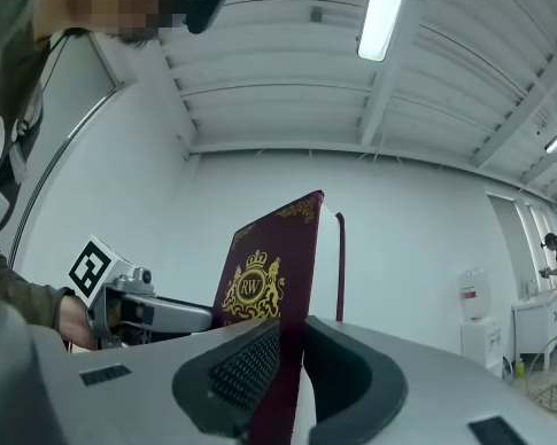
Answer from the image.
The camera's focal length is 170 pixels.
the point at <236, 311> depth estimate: 0.15 m.
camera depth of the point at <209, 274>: 1.32 m.
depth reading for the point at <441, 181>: 1.61 m.
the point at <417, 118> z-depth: 1.35 m.
